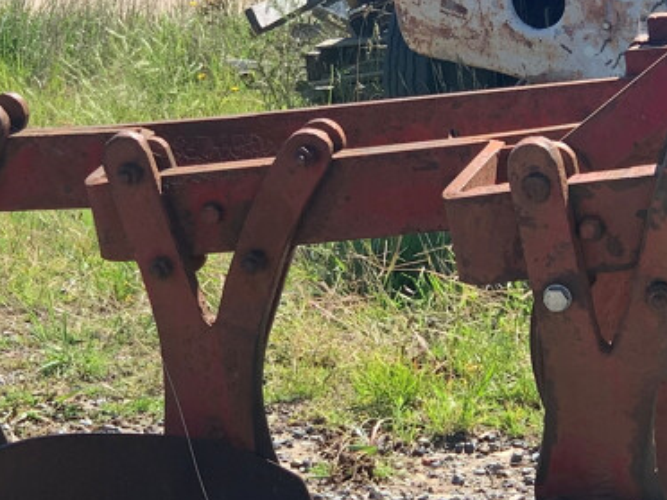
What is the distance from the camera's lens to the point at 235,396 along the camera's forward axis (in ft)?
9.78

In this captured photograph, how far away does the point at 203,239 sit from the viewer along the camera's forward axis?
2.99m

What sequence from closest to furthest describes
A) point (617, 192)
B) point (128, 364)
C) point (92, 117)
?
point (617, 192) → point (128, 364) → point (92, 117)

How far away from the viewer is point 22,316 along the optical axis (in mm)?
5565

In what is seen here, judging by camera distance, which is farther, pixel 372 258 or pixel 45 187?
pixel 372 258

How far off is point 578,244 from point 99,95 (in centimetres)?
551

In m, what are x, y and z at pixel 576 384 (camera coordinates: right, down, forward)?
(0.36, 0.20, 2.63)

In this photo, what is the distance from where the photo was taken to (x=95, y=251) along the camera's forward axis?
6.02m

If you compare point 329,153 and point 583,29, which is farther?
point 583,29

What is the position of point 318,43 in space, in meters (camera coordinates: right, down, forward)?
(-0.06, -0.87, 7.47)

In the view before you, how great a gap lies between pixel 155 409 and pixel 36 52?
4715 millimetres

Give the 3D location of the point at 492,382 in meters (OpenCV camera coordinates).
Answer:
(0.41, 0.35, 4.58)

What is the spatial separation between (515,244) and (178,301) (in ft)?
2.09

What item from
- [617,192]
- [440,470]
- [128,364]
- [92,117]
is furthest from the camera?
[92,117]

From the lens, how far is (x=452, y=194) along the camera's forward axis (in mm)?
2637

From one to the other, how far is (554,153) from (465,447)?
1872mm

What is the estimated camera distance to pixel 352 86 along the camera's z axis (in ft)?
22.1

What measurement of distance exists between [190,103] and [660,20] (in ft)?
14.0

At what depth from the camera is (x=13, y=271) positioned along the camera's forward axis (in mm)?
5925

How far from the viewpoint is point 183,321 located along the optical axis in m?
2.98

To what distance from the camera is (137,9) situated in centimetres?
968

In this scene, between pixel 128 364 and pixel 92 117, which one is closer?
pixel 128 364

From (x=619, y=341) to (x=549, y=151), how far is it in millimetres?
301
